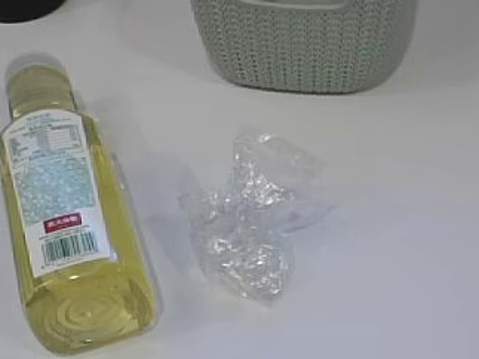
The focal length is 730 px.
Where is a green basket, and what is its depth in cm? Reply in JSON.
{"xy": [301, 11], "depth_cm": 44.4}
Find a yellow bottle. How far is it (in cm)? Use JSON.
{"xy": [77, 217], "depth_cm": 36.2}
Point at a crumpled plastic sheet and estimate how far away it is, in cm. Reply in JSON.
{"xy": [249, 217], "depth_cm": 43.9}
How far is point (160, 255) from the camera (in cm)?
42.6
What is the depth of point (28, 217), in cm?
36.4
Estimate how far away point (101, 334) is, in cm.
37.8
